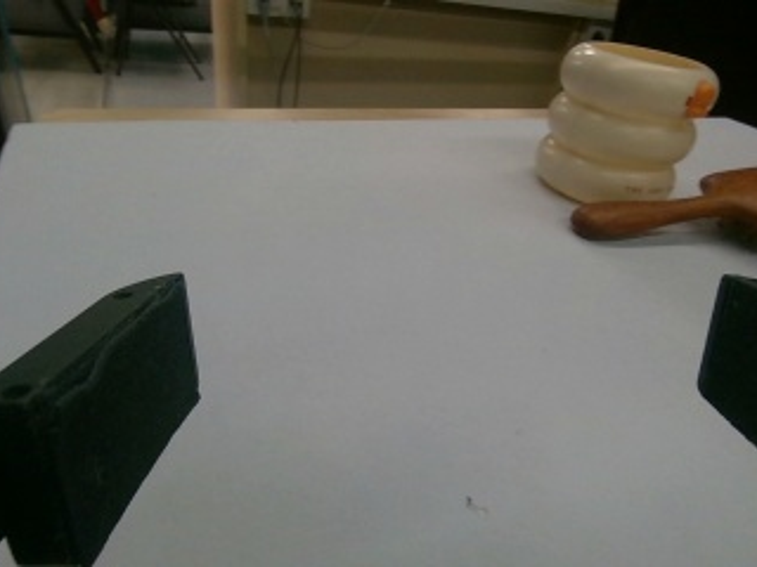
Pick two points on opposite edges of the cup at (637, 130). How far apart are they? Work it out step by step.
Physical span ≈ 9.8 cm
Opposite edges: (549, 107), (691, 145)
Apparent span = √((691 − 549)² + (145 − 107)²) = 147 px
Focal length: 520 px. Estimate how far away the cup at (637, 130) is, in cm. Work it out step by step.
Depth = focal length × physical span ÷ apparent span = 520 × 9.8 ÷ 147 = 34.7 cm
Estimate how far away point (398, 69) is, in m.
1.63
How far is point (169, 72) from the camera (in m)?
2.97
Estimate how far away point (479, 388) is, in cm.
20.7
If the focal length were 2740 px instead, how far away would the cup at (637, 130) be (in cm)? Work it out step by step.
Depth = focal length × physical span ÷ apparent span = 2740 × 9.8 ÷ 147 = 182.7 cm
